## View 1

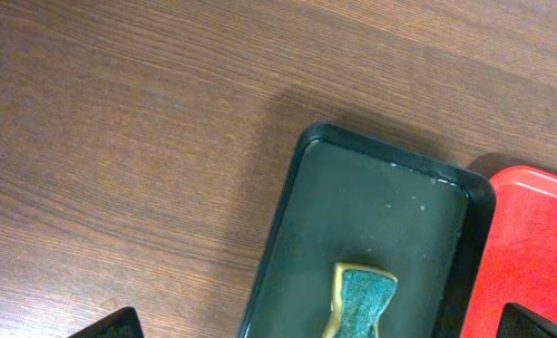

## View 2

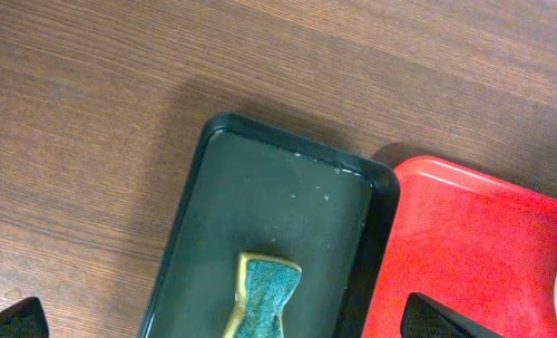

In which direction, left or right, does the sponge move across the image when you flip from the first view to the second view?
Left.
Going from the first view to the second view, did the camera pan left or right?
Right.
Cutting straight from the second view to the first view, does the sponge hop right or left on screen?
Right.
